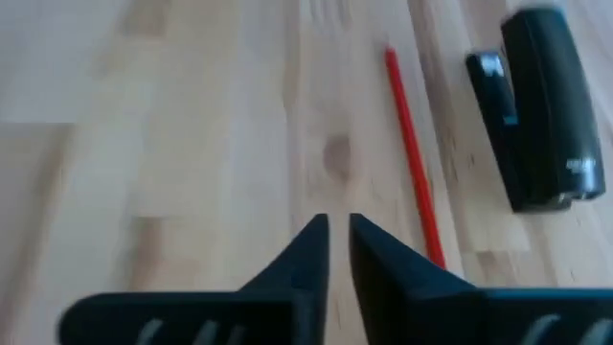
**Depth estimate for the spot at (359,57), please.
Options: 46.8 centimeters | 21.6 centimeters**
21.6 centimeters

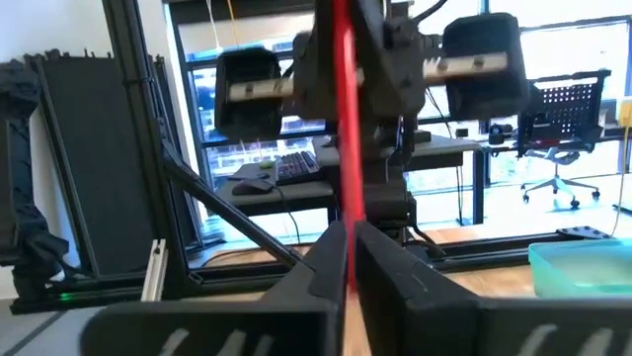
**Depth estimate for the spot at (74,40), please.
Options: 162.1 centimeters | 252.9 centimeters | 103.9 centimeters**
252.9 centimeters

